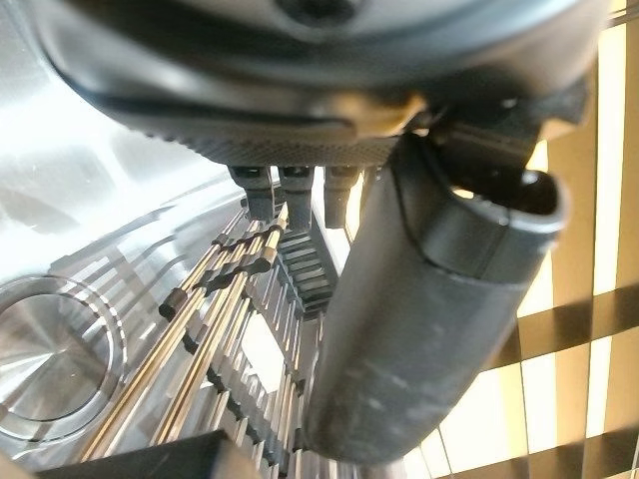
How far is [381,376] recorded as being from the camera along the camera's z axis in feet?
0.20

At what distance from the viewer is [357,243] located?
6.2cm

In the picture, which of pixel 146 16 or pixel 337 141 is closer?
pixel 146 16

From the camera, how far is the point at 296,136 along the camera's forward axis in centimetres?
6.0

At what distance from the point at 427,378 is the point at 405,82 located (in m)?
0.05

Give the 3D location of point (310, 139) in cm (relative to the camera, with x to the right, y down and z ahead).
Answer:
(-0.5, -2.3, 6.1)

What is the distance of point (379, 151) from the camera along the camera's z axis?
7.5cm

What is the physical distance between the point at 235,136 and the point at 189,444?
0.270 feet

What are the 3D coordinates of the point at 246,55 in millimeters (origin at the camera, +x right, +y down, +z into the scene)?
(-13, -28, 44)

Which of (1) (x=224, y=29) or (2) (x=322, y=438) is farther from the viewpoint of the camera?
(2) (x=322, y=438)

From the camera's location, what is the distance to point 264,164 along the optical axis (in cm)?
8.4

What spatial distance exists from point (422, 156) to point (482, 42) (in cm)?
1.7

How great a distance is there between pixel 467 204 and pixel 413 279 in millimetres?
15

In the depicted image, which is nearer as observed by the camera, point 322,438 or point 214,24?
point 214,24

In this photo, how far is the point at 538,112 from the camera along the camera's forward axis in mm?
53

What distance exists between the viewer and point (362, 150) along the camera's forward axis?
0.07 meters

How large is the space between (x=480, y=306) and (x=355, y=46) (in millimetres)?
44

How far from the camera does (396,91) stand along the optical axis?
0.161 ft

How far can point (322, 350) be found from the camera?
7.4 centimetres

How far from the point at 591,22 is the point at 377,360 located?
0.06 metres

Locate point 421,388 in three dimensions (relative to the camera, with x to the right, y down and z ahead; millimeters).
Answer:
(17, 27, 61)
